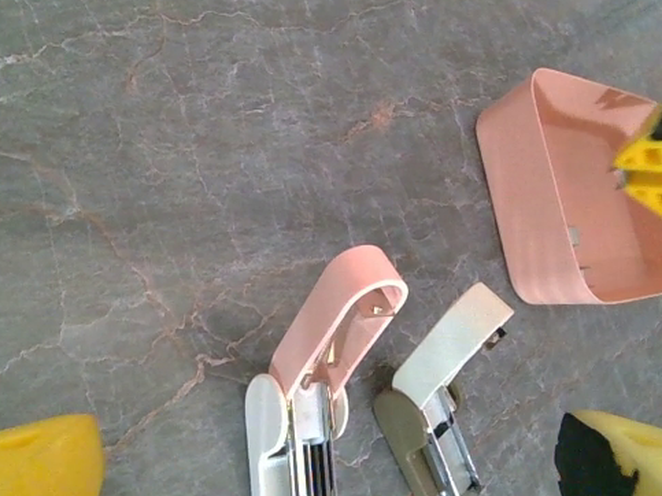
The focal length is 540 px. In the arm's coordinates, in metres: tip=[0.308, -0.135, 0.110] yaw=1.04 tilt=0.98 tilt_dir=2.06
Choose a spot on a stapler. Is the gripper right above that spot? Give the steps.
Stapler: pixel (306, 419)
Where the gripper would land: (139, 435)
Error right in the picture ≈ 0.049 m
Error up in the picture ≈ 0.005 m
Picture right, in the arm's axes = (cos(yaw), sin(yaw)) = (cos(1.04), sin(1.04)) = (0.506, 0.862)
Picture up, in the arm's axes = (-sin(yaw), cos(yaw)) = (-0.862, 0.506)
Move = error right · picture right + error up · picture up = 0.049 · (0.506, 0.862) + 0.005 · (-0.862, 0.506) = (0.020, 0.045) m
Goal = tip + move = (0.308, -0.135) + (0.020, 0.045) = (0.328, -0.090) m
Length of the move = √(0.020² + 0.045²) = 0.049 m
Lined up (within 0.02 m)? 0.049 ≥ 0.02, so no
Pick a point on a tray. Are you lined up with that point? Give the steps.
Tray: pixel (547, 200)
Where the gripper would land: (139, 435)
Error right in the picture ≈ 0.183 m
Error up in the picture ≈ 0.111 m
Picture right, in the arm's axes = (cos(yaw), sin(yaw)) = (cos(1.04), sin(1.04)) = (0.506, 0.862)
Picture up, in the arm's axes = (-sin(yaw), cos(yaw)) = (-0.862, 0.506)
Move = error right · picture right + error up · picture up = 0.183 · (0.506, 0.862) + 0.111 · (-0.862, 0.506) = (-0.003, 0.214) m
Goal = tip + move = (0.308, -0.135) + (-0.003, 0.214) = (0.305, 0.079) m
Length of the move = √((-0.003)² + 0.214²) = 0.214 m
Lined up (within 0.02 m)? 0.214 ≥ 0.02, so no
